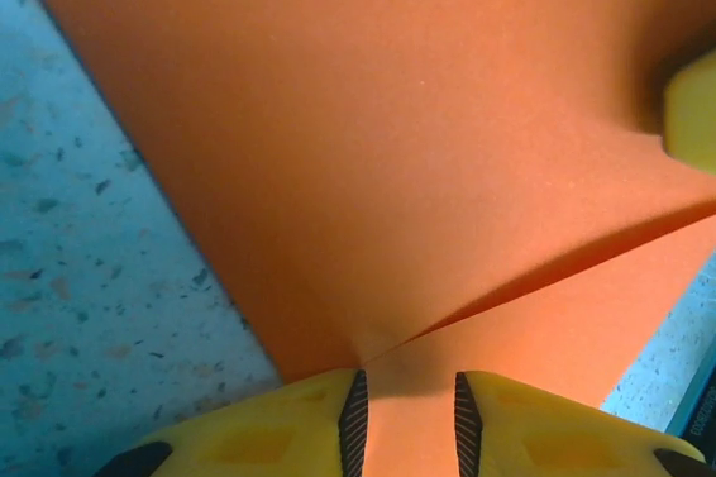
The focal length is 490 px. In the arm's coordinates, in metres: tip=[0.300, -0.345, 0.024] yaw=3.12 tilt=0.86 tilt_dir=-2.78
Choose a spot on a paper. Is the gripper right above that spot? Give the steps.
Paper: at (418, 125)
Where the gripper would land: (399, 386)
Gap right in the image ≈ -0.004 m
Gap up in the image ≈ 0.049 m
Image right, in the arm's axes = (cos(yaw), sin(yaw)) = (cos(3.12), sin(3.12)) = (-1.000, 0.022)
Image up, in the arm's axes = (-sin(yaw), cos(yaw)) = (-0.022, -1.000)
Move = gap right * image right + gap up * image up = -0.004 * (-1.000, 0.022) + 0.049 * (-0.022, -1.000) = (0.003, -0.049) m
New position = tip + move = (0.300, -0.345) + (0.003, -0.049) = (0.303, -0.394) m
Length of the move = sqrt(0.003^2 + (-0.049)^2) = 0.049 m
Lined up (within 0.02 m)? 0.049 >= 0.02, so no
